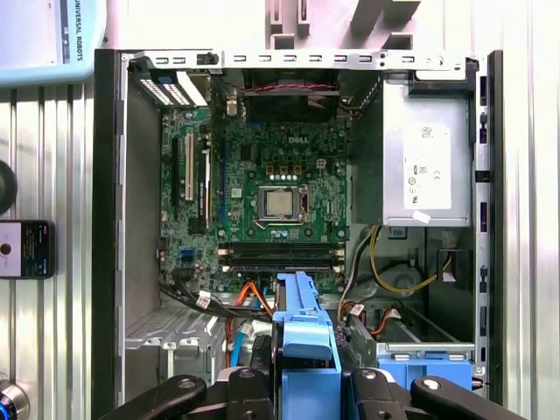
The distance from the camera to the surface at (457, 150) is 31.1 cm.
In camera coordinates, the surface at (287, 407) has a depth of 11.7 cm.
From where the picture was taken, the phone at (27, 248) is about 45.9 cm away.
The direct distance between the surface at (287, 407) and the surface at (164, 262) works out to 36.6 cm.
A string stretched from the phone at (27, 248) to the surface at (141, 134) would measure 24.7 cm.
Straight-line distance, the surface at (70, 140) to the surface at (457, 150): 47.9 cm.
